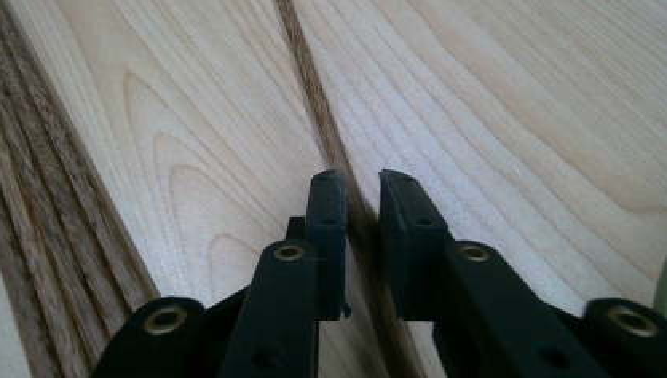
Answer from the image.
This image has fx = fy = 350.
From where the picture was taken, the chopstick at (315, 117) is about 12.6cm away.
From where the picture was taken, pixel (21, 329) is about 9.9cm away.
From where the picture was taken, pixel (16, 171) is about 11.6cm away.
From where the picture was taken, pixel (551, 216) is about 11.3cm away.
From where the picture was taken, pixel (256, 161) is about 11.9cm away.
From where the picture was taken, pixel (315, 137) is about 12.3cm away.
